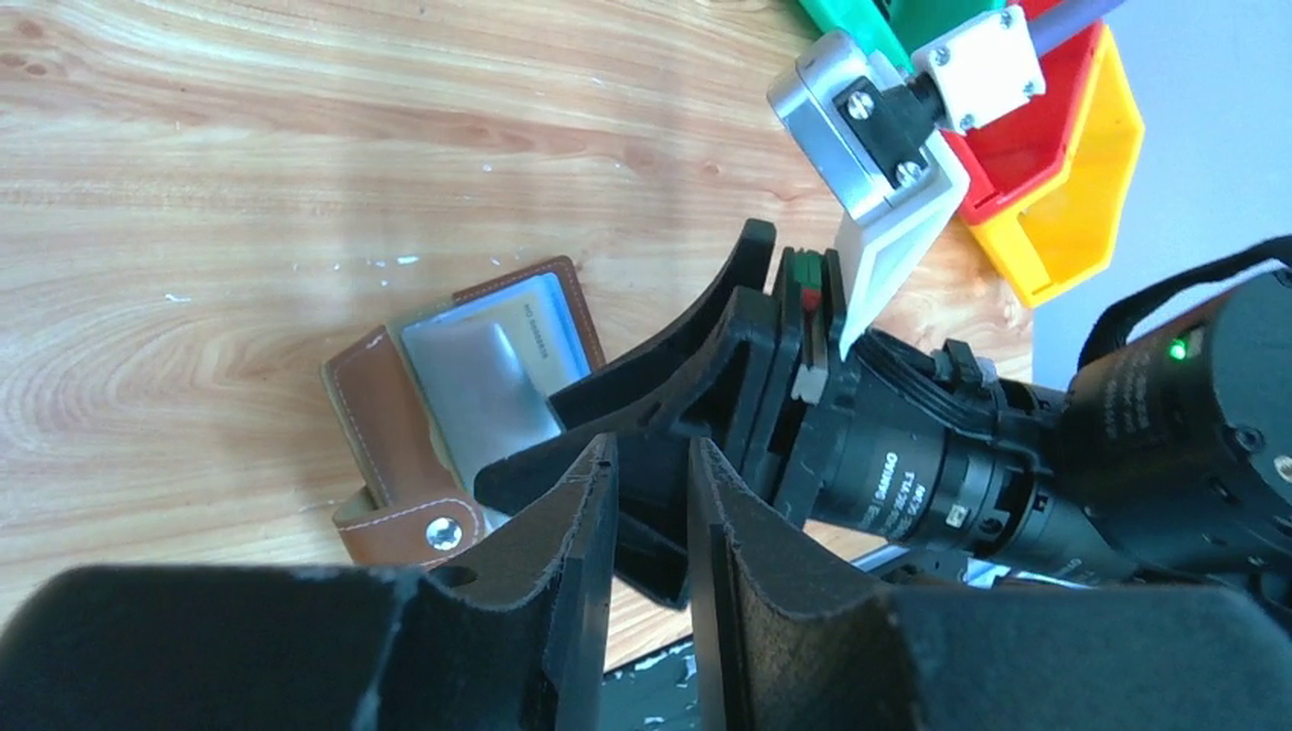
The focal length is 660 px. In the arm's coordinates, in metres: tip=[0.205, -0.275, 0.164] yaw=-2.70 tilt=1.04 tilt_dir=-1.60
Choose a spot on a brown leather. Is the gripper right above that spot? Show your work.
Brown leather: pixel (410, 495)
Going straight down, the gripper lands at: (429, 409)
Error right in the image ≈ -0.006 m
Error up in the image ≈ -0.036 m
Image right, in the arm's axes = (cos(yaw), sin(yaw)) = (cos(-2.70), sin(-2.70)) = (-0.904, -0.427)
Image up, in the arm's axes = (-sin(yaw), cos(yaw)) = (0.427, -0.904)
Move = error right * image right + error up * image up = -0.006 * (-0.904, -0.427) + (-0.036) * (0.427, -0.904) = (-0.010, 0.035) m
Goal = tip + move = (0.205, -0.275) + (-0.010, 0.035) = (0.195, -0.240) m
Distance to move = sqrt((-0.010)^2 + 0.035^2) = 0.036 m
Lined up (within 0.02 m)? 0.036 >= 0.02, so no
